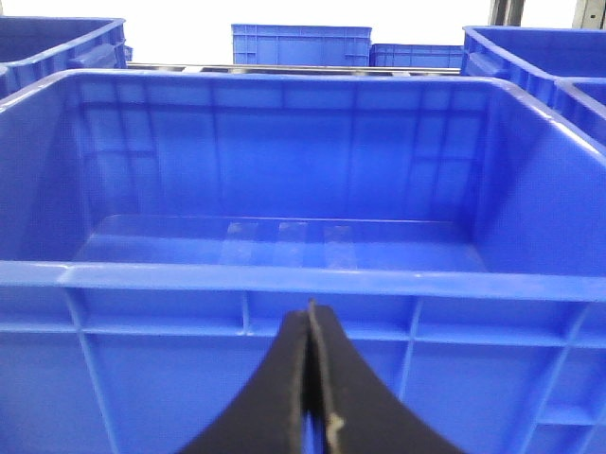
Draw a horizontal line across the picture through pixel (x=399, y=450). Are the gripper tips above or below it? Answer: Above.
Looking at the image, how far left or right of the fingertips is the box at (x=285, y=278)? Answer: 0.9 centimetres left.
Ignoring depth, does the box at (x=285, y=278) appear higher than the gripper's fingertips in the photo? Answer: Yes.
